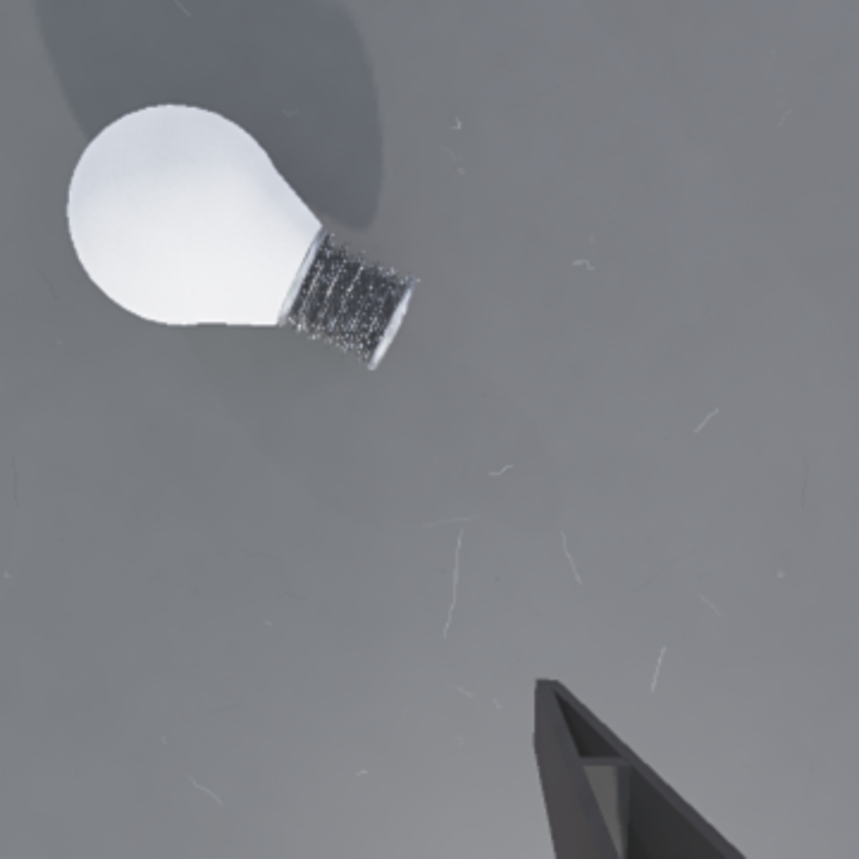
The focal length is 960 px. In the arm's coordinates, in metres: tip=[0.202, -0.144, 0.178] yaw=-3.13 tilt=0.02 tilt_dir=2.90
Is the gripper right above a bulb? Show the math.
Bulb: pixel (218, 235)
Where the gripper would land: (292, 494)
Offset right in the image ≈ -0.010 m
Offset up in the image ≈ 0.070 m
Image right, in the arm's axes = (cos(yaw), sin(yaw)) = (cos(-3.13), sin(-3.13)) = (-1.000, -0.012)
Image up, in the arm's axes = (-sin(yaw), cos(yaw)) = (0.012, -1.000)
Move = offset right × image right + offset up × image up = -0.010 × (-1.000, -0.012) + 0.070 × (0.012, -1.000) = (0.011, -0.070) m
Goal = tip + move = (0.202, -0.144) + (0.011, -0.070) = (0.213, -0.214) m
Length of the move = √(0.011² + (-0.070)²) = 0.071 m
Lined up (within 0.02 m)? 0.071 ≥ 0.02, so no
